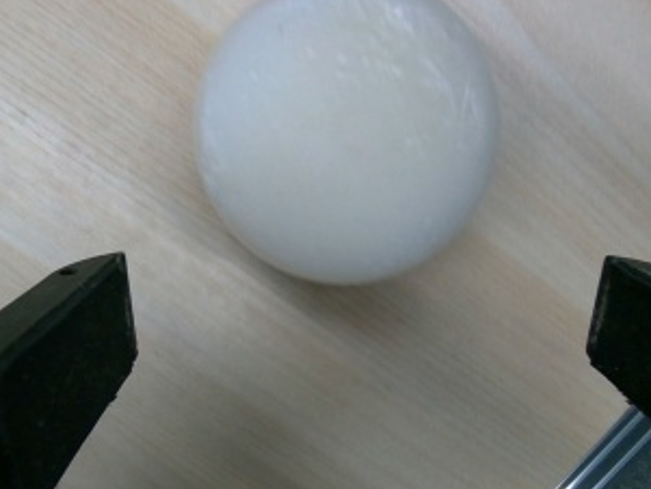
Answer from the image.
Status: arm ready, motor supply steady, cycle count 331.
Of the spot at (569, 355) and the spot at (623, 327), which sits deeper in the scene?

spot at (569, 355)

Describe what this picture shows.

A smooth, round white object rests on a pale wood-grain surface, with the dark fingers of a gripper at either side.

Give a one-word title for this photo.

Ball

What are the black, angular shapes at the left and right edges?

They appear to be the fingers of the gripper.

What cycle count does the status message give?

331 cycles

